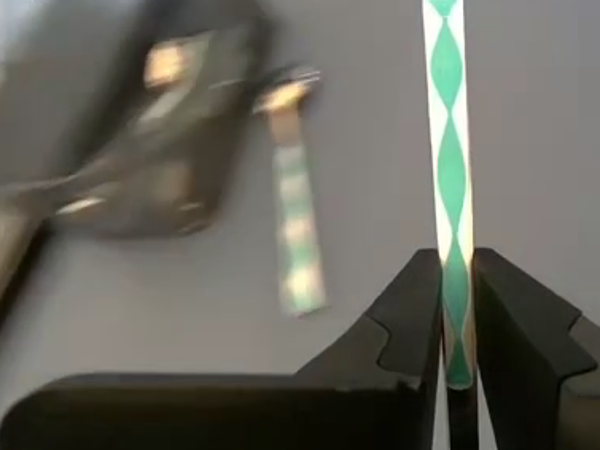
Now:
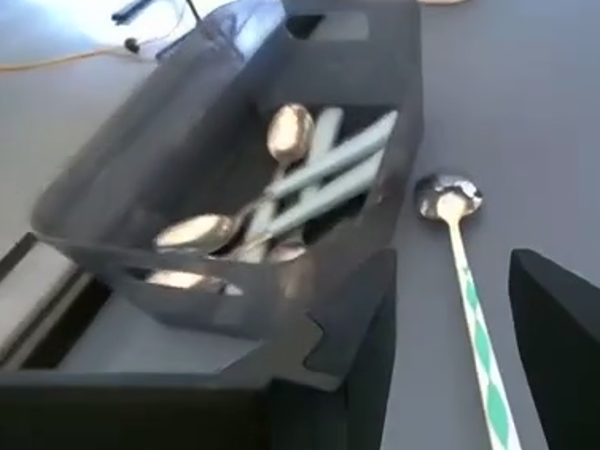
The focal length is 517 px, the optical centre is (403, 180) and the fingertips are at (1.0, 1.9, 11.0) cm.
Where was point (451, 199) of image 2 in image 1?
[284, 90]
